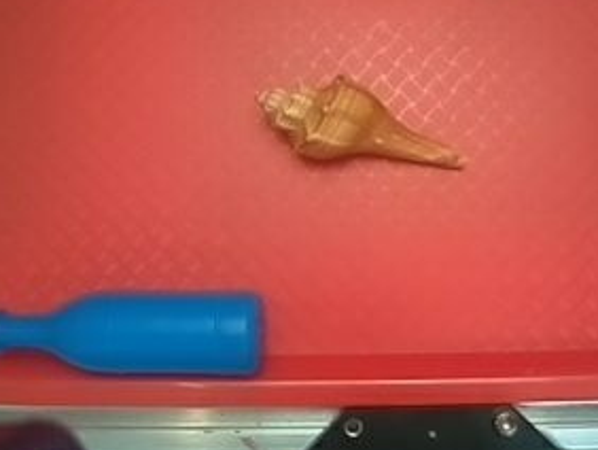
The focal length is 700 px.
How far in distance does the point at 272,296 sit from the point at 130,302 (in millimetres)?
55

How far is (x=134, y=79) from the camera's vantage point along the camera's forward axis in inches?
11.64

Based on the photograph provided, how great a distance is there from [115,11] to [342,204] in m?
0.125

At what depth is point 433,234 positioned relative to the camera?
0.920 feet

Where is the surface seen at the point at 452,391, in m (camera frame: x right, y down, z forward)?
(0.058, 0.064, 0.263)

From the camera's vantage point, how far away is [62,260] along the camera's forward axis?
11.61 inches

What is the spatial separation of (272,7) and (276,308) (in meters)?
0.124

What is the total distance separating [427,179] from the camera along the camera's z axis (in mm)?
282

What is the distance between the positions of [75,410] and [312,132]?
0.480 ft

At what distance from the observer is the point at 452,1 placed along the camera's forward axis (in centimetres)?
28.4

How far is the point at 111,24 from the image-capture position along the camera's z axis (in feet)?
0.977

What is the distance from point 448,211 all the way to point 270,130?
80mm

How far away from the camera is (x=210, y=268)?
11.36 inches

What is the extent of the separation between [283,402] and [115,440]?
0.071 m

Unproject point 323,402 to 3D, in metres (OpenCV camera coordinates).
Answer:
(0.009, 0.068, 0.270)

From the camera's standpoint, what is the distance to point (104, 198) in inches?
11.59

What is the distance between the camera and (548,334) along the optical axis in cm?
27.4

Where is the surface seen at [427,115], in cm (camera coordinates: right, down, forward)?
(5.2, -4.5, 28.3)
